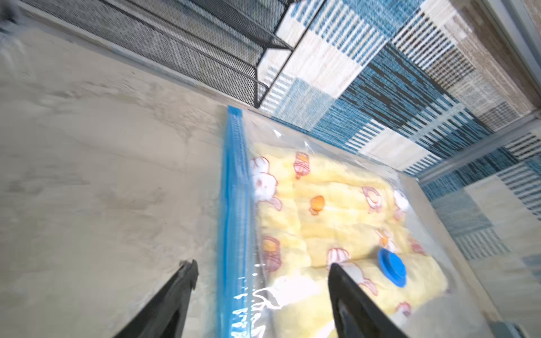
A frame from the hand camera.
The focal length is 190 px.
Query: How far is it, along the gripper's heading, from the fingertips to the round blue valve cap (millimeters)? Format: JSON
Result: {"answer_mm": 120}
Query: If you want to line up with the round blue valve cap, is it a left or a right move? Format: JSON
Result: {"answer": "right"}
